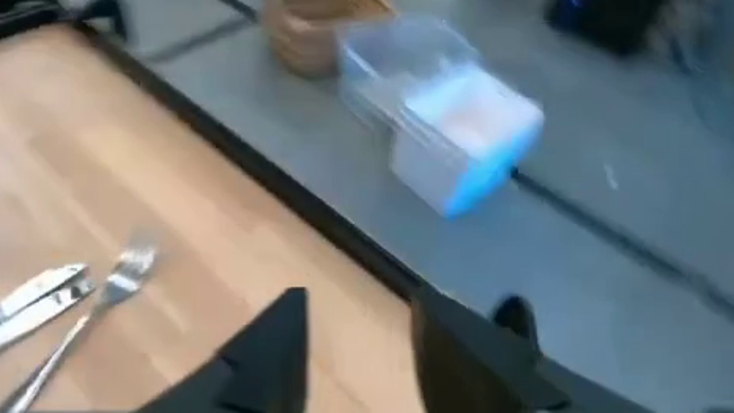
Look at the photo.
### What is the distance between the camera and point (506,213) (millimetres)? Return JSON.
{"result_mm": 1801}

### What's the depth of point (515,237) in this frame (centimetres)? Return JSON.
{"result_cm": 173.5}

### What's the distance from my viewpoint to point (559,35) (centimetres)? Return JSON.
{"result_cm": 273.4}

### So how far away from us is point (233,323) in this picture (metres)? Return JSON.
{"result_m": 0.415}

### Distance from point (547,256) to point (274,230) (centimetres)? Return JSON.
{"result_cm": 139.5}

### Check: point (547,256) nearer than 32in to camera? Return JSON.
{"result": false}

